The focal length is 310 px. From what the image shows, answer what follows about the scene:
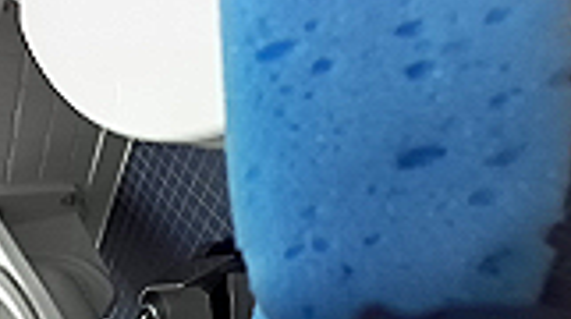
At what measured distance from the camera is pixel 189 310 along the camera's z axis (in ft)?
1.928

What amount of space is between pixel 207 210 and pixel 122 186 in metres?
0.456

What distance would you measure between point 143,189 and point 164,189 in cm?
12.3

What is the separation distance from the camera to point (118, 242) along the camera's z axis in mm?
1210

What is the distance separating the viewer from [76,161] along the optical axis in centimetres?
98.5

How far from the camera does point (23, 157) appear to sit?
84.2 centimetres

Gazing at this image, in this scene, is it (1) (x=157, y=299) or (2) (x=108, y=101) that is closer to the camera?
(2) (x=108, y=101)

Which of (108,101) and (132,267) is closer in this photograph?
(108,101)

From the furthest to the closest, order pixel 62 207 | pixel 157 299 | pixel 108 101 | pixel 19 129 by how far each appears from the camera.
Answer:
pixel 62 207 → pixel 19 129 → pixel 157 299 → pixel 108 101

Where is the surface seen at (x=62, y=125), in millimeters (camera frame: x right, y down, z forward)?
(-655, -99, 883)

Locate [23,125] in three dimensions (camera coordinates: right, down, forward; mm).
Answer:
(-699, -90, 798)

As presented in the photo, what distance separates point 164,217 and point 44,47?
2.429 ft

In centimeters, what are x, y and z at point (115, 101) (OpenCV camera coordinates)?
(-18.8, -6.5, 33.5)

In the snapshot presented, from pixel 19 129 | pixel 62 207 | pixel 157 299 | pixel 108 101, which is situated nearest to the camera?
pixel 108 101

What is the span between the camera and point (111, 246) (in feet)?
4.064

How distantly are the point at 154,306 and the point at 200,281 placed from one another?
13.0 cm

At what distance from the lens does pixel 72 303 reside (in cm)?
70.4

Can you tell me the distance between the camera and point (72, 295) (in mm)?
725

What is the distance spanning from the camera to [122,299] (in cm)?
123.2

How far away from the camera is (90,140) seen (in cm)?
98.3

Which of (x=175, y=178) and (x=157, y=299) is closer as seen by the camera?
(x=157, y=299)

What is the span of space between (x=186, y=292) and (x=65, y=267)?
50.1cm

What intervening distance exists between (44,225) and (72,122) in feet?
1.174
